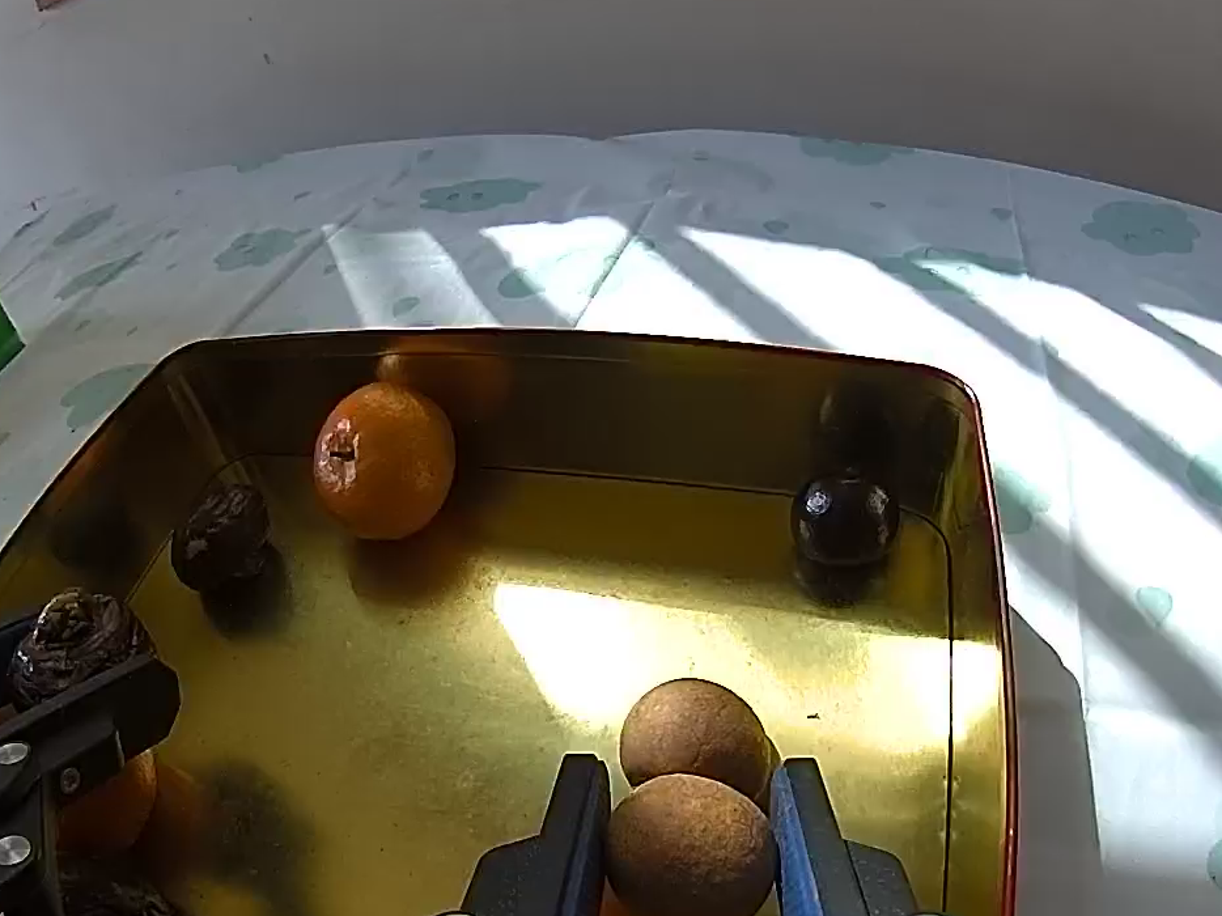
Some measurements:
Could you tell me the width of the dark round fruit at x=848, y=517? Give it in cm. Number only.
2.6
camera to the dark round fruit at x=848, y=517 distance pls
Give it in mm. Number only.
191
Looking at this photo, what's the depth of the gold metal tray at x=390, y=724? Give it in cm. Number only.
17.9
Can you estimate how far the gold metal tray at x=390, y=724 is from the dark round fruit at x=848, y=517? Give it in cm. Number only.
12.0
